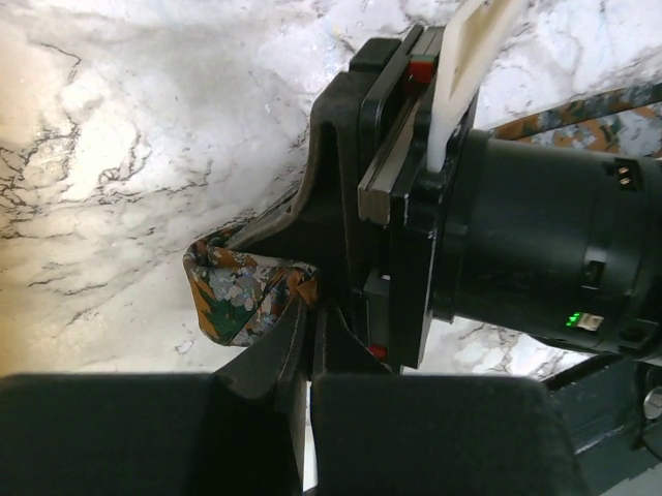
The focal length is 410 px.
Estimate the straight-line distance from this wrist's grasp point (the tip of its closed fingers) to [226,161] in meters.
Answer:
0.089

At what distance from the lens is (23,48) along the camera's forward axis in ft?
0.517

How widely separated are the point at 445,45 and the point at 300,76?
5.12 inches

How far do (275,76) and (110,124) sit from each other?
7.7cm

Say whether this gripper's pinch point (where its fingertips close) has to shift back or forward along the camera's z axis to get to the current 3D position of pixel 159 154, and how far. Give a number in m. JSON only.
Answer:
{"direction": "forward", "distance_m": 0.033}

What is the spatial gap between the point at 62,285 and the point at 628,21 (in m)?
0.368

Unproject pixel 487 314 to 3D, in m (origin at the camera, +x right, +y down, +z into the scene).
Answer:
(0.044, 0.018, 0.116)

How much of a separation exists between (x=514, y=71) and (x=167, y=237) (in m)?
0.219

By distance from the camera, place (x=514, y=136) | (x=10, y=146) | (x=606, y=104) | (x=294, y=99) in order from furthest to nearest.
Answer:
(x=606, y=104) > (x=514, y=136) > (x=294, y=99) > (x=10, y=146)

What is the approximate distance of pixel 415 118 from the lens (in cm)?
8.6

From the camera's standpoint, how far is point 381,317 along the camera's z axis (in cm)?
12.3

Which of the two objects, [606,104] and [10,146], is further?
[606,104]

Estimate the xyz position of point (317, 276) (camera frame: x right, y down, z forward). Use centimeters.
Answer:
(-0.6, 0.8, 14.7)

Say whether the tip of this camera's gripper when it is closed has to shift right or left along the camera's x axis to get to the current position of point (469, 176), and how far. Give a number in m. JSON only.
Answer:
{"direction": "right", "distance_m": 0.043}

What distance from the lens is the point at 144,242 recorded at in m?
0.187

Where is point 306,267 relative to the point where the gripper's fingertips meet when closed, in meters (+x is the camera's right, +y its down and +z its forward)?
(-0.003, -0.014, 0.001)

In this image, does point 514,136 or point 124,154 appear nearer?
point 124,154

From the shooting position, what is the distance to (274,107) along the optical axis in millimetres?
196

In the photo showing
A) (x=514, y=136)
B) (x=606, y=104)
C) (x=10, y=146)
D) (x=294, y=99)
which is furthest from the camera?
(x=606, y=104)

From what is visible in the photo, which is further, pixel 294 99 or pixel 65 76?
pixel 294 99

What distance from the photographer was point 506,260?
104 mm

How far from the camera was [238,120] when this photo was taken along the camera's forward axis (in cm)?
19.1

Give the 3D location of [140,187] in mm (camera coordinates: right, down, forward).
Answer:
(-88, -30, 182)

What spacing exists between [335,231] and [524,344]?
221mm

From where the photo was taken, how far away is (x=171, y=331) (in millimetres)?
199

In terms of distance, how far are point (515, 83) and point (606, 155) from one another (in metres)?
0.159

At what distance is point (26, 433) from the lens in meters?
0.031
